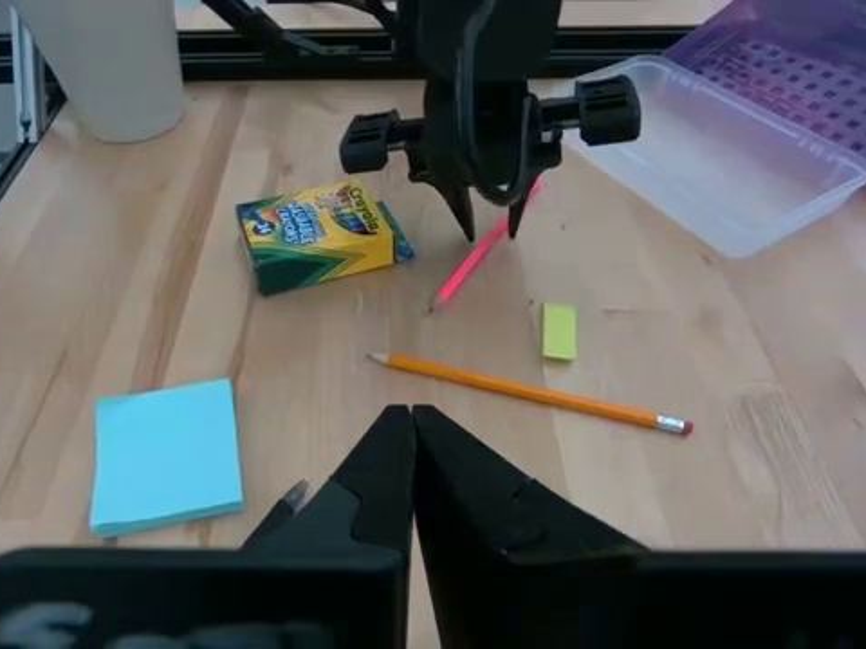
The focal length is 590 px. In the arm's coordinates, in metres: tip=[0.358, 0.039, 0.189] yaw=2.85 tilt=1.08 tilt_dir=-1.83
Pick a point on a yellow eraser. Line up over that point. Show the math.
Yellow eraser: at (560, 332)
Where the gripper would land: below the picture
Error right in the picture ≈ 0.112 m
Error up in the picture ≈ 0.185 m
Picture right, in the arm's axes = (cos(yaw), sin(yaw)) = (cos(2.85), sin(2.85)) = (-0.958, 0.287)
Picture up, in the arm's axes = (-sin(yaw), cos(yaw)) = (-0.287, -0.958)
Move = error right × picture right + error up × picture up = 0.112 × (-0.958, 0.287) + 0.185 × (-0.287, -0.958) = (-0.160, -0.145) m
Target = tip + move = (0.358, 0.039) + (-0.160, -0.145) = (0.198, -0.106) m
Distance to move = √((-0.160)² + (-0.145)²) = 0.216 m
Already lined up (within 0.02 m)? 0.216 ≥ 0.02, so no
